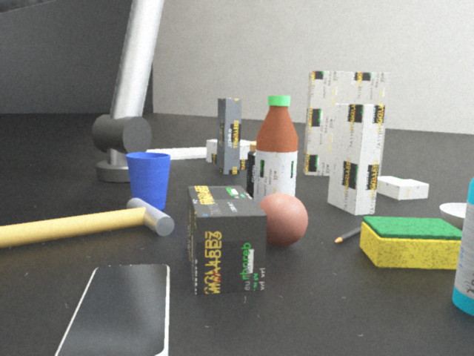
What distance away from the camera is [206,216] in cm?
34.8

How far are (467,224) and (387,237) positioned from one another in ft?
0.310

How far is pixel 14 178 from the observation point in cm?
83.0

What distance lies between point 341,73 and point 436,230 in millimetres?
573

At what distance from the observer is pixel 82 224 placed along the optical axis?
492mm

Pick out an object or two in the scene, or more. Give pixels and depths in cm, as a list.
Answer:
- cup (149, 176): 60.2 cm
- bottle (275, 151): 52.2 cm

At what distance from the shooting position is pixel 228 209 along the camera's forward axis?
37.1cm

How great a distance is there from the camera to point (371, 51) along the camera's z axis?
10.038 ft

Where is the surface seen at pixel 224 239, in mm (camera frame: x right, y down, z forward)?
(-11, 57, 355)

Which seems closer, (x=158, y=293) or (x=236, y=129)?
(x=158, y=293)

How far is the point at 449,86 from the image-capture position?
2762 millimetres

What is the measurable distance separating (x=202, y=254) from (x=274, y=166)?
0.209 m

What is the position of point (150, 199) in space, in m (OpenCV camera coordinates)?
(-0.136, 0.035, 0.614)

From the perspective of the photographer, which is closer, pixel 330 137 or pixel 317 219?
pixel 317 219

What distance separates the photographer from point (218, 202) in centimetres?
39.7

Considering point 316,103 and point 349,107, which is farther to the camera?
point 316,103

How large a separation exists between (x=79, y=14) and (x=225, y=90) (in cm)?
161.6

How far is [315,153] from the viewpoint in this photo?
962 millimetres
